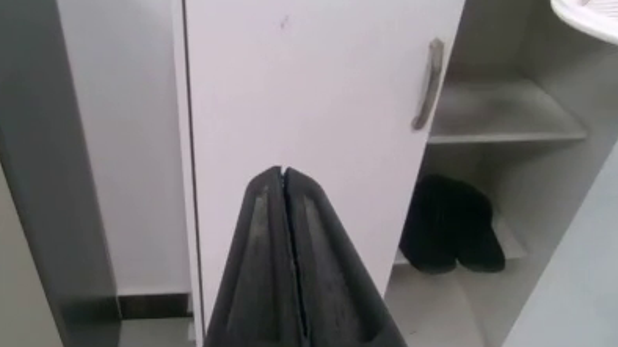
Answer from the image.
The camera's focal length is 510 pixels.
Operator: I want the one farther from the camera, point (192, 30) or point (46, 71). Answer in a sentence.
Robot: Point (46, 71) sits farther back.
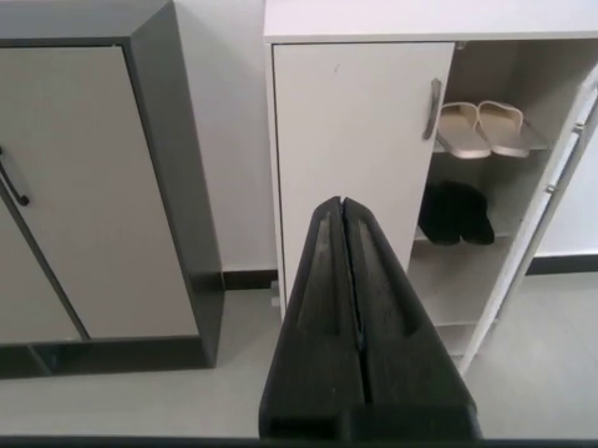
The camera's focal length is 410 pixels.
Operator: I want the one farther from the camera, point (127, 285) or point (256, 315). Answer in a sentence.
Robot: Point (256, 315) sits farther back.
